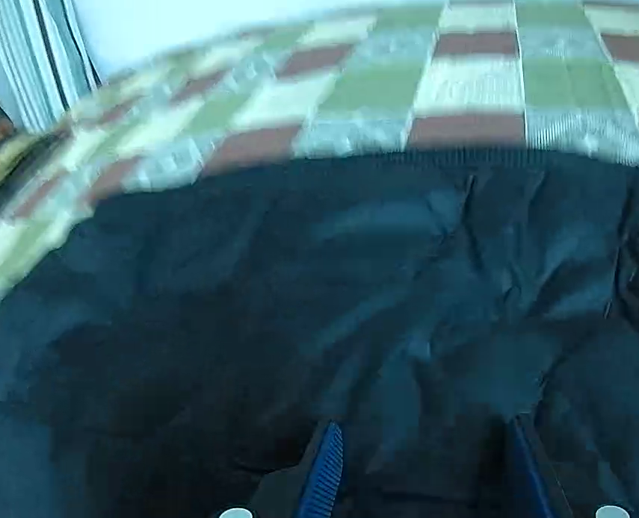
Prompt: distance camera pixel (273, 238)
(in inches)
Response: 8.3 inches.

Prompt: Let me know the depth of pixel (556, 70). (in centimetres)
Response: 38.3 centimetres.

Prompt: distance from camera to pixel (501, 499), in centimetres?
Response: 10.3 centimetres.

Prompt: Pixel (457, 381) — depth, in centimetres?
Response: 13.4 centimetres.

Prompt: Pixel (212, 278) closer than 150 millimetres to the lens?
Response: No.

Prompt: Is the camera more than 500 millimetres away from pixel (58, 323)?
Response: No.

